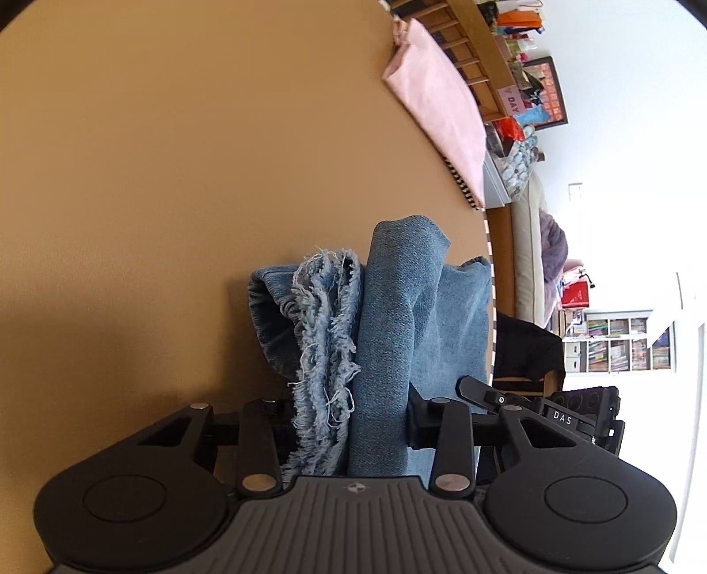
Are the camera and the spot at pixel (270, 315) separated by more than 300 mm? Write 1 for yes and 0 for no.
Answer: 0
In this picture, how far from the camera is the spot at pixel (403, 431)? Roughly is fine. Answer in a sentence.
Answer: The estimated depth of the spot at pixel (403, 431) from the camera is 101 mm.
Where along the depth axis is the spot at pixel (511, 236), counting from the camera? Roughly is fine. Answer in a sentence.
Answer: Along the camera's viewing axis, the spot at pixel (511, 236) is 1193 mm out.
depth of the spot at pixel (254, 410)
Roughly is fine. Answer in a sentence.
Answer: The estimated depth of the spot at pixel (254, 410) from the camera is 92 mm.
